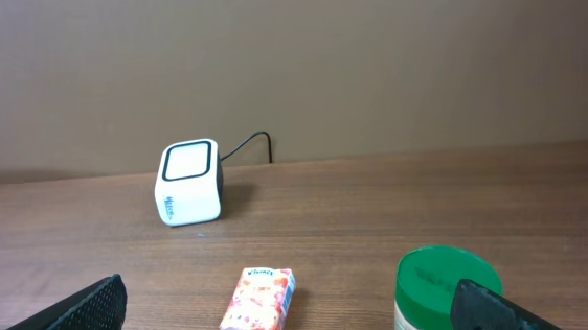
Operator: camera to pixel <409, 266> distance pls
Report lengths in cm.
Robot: 23 cm.
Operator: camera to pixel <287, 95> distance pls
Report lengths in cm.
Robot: 59 cm.
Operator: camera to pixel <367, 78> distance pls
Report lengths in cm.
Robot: 56 cm.
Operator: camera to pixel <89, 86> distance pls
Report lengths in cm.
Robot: 62 cm.
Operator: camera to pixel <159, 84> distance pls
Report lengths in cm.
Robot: 61 cm.
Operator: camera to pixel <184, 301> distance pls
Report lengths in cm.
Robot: 35 cm.
